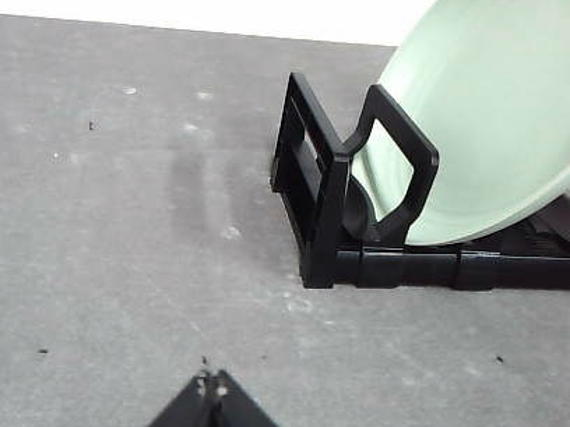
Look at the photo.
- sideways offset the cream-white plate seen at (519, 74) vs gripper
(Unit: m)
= right: 0.170
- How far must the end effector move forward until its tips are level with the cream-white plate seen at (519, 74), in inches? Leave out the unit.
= 10.0
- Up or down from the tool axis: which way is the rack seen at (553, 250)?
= down
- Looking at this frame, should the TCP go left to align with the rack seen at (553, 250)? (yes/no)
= no
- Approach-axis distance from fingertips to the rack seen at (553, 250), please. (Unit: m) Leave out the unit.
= 0.236
